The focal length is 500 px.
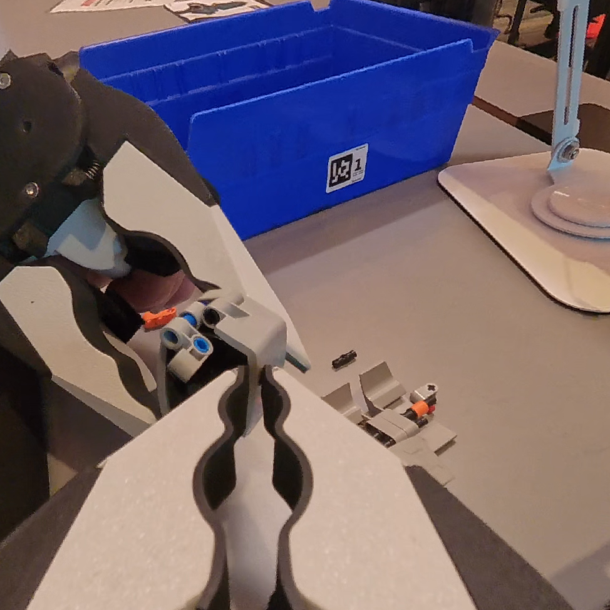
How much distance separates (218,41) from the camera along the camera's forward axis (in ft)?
1.78

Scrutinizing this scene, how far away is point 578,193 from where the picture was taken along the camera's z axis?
45.9 cm

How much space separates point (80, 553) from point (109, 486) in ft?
0.05

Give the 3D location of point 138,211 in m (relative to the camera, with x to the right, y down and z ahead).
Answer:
(-0.061, -0.030, 0.185)

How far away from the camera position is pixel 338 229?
44.3 cm

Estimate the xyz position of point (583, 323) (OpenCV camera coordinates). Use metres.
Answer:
(0.173, 0.018, 0.347)

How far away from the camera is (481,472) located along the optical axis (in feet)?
0.82

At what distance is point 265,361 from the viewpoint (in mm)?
150

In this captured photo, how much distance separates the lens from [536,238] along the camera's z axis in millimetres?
423

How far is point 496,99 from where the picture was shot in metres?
0.67

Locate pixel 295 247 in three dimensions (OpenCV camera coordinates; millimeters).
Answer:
(-12, -38, 419)

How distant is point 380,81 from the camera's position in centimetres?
42.2

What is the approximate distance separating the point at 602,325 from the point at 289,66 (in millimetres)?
416

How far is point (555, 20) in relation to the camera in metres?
3.04
